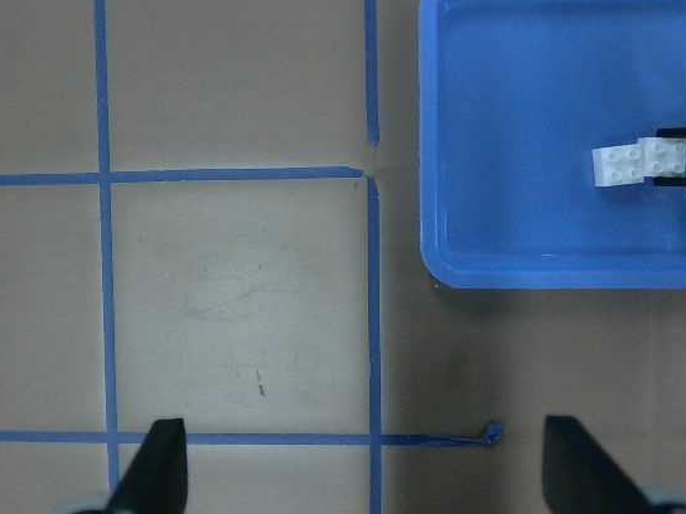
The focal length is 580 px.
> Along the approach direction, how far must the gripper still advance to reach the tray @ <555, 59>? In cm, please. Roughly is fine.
36 cm in the pointing direction.
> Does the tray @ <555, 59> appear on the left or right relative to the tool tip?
Confirmed: right.
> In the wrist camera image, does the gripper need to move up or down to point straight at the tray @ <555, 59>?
Should be up.
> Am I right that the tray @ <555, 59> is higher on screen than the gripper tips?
Yes.
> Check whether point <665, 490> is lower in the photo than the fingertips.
Yes.
